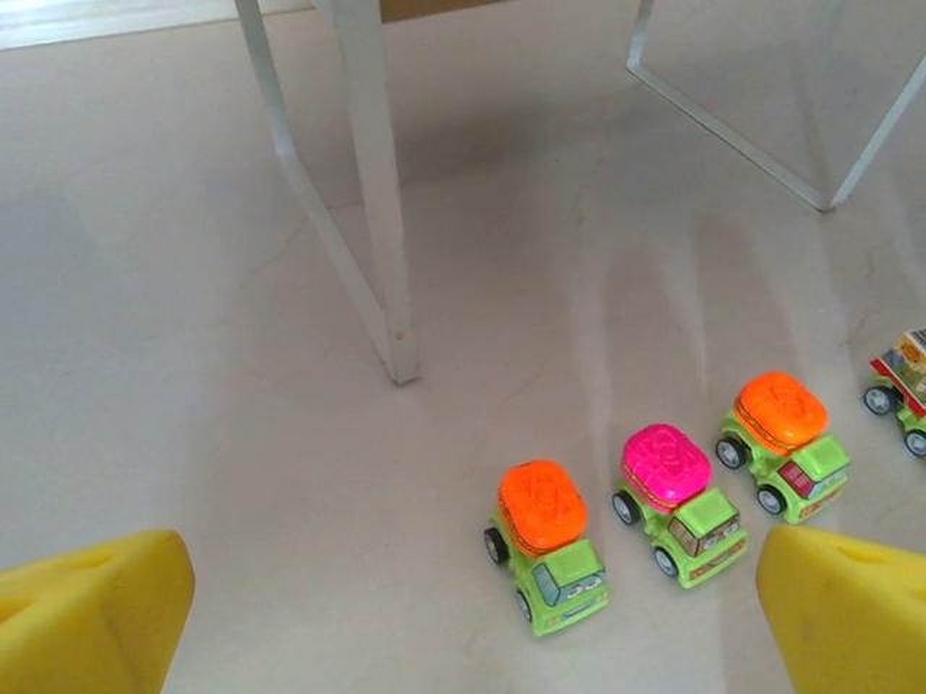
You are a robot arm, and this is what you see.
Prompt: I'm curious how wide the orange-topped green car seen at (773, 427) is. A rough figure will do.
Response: 51 mm

